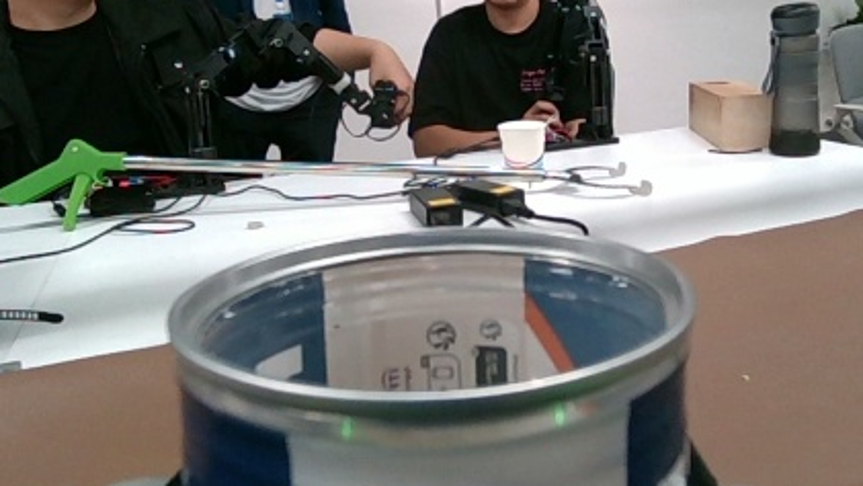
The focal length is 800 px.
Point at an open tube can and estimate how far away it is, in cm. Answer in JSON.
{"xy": [433, 452], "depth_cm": 9.0}
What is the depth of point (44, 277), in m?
0.829
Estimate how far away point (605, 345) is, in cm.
14.0
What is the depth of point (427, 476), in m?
0.090
